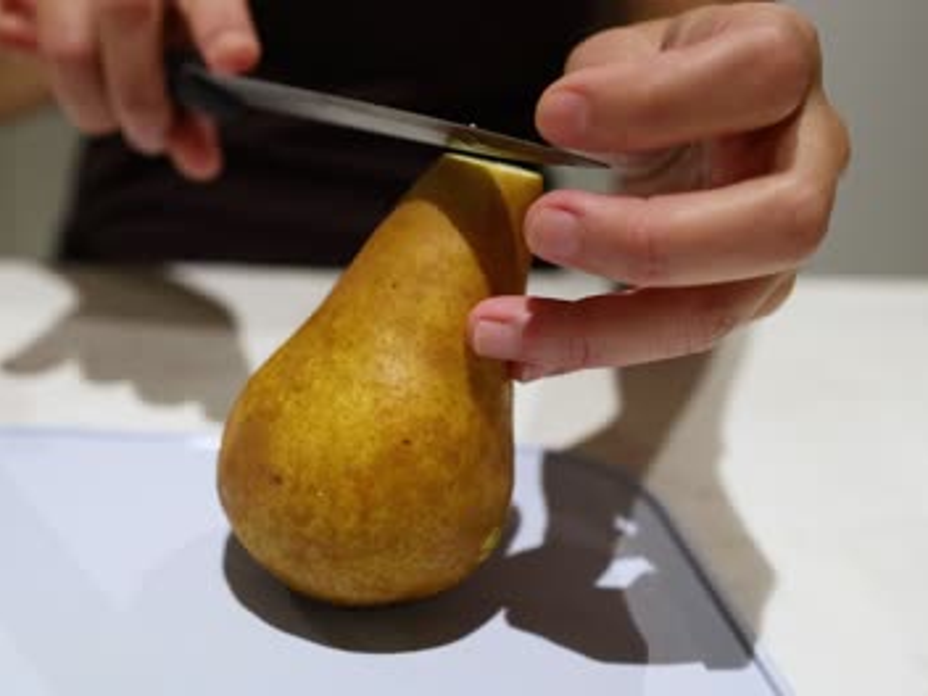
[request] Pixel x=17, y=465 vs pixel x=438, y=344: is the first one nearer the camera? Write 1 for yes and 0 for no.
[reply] 0
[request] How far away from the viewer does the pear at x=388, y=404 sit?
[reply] 407 mm
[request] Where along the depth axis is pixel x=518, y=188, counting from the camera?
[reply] 425 mm
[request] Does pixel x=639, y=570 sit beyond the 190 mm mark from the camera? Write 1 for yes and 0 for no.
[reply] 1
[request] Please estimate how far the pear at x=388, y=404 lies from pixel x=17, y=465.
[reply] 127 mm
